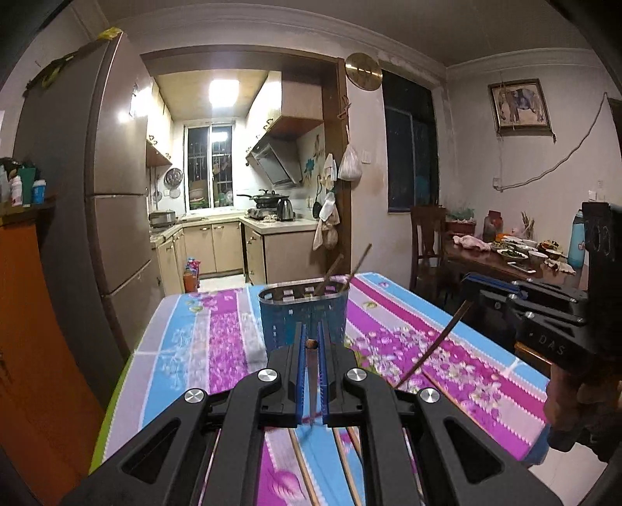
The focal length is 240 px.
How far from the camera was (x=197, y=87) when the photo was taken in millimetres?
1848

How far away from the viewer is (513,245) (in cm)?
105.1

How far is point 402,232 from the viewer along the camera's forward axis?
1928 millimetres

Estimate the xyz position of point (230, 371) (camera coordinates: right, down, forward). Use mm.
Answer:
(-145, 193, 389)

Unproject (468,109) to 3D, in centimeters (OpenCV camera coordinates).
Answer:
(160.5, -158.1, 164.1)

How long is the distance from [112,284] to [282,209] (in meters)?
1.679

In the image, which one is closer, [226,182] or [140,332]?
[140,332]

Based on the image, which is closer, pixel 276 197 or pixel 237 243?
pixel 276 197

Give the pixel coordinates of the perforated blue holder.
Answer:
[302,317]

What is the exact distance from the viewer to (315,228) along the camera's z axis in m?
1.886

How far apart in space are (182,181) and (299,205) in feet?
6.125

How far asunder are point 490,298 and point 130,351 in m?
1.042

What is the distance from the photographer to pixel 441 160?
205.1 centimetres

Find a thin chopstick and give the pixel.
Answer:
[432,346]

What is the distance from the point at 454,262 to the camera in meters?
1.096

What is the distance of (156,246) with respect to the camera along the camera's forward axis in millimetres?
1474

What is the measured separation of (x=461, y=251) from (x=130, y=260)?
168.4 centimetres

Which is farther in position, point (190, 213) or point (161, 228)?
point (190, 213)

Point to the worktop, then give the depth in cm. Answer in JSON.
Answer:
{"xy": [185, 350], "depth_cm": 43.5}

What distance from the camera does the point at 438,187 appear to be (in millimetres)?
2152
